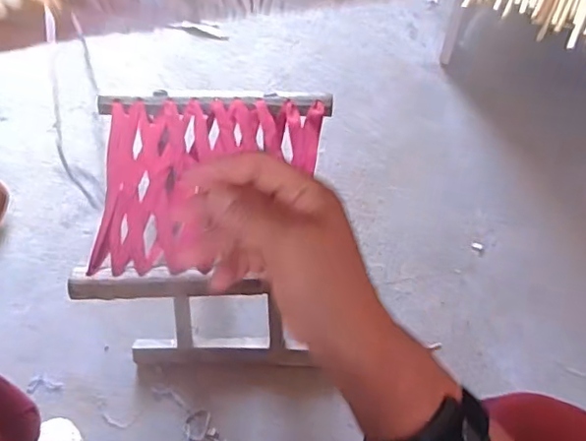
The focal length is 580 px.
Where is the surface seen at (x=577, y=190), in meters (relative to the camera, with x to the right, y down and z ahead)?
(0.509, -0.054, 1.030)

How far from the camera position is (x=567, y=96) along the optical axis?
3.653 ft

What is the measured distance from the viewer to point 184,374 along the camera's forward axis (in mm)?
871

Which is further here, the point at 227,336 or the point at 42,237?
the point at 42,237

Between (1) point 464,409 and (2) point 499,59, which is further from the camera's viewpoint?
(2) point 499,59

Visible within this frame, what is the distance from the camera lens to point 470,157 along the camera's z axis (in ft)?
3.316

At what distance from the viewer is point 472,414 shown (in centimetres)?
30.4

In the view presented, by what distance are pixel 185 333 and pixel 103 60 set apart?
0.574 meters

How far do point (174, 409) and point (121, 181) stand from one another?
0.356 m

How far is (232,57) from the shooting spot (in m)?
1.134

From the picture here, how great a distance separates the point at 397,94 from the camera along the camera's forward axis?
1.099 m

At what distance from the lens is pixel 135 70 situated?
3.633 feet

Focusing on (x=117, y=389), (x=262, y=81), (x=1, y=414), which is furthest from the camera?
(x=262, y=81)

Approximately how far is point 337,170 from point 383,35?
1.091ft

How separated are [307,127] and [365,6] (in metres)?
0.607

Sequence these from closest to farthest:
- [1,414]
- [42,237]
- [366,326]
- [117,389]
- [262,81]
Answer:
[366,326] → [1,414] → [117,389] → [42,237] → [262,81]

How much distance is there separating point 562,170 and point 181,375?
2.513 ft

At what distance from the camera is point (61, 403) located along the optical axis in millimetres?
829

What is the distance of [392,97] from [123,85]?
1.672 feet

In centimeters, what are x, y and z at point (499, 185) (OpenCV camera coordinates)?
(35.3, -6.0, 98.1)

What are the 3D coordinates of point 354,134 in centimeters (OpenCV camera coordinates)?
(11.2, -15.7, 105.2)

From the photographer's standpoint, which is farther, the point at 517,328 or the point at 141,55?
the point at 141,55

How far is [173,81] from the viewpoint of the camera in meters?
1.096
